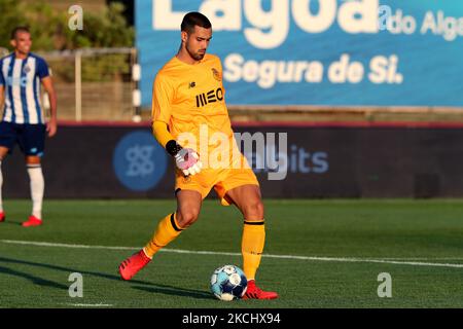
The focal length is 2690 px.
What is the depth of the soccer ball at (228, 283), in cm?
1928.1
